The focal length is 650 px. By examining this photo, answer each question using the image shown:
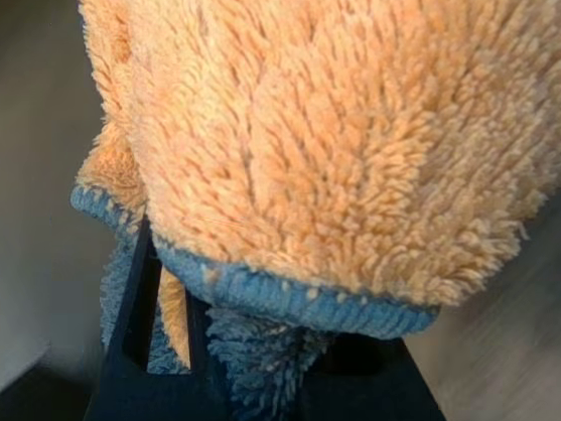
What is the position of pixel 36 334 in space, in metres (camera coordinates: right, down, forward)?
(-0.191, 0.098, 0.488)

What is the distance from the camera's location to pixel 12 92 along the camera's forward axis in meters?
0.304

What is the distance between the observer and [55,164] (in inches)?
12.62

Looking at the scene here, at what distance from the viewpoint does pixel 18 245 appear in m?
0.411

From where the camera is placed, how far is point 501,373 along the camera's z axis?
0.232 meters

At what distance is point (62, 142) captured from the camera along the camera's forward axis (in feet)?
1.000

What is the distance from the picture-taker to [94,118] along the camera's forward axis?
0.280 m

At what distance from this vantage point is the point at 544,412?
231 mm

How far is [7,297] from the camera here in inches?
19.07

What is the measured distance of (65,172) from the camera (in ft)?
1.055

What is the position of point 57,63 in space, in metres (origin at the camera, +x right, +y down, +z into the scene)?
(-0.096, -0.063, 0.269)

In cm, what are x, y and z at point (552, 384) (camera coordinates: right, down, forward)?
(8.5, 5.5, 22.2)
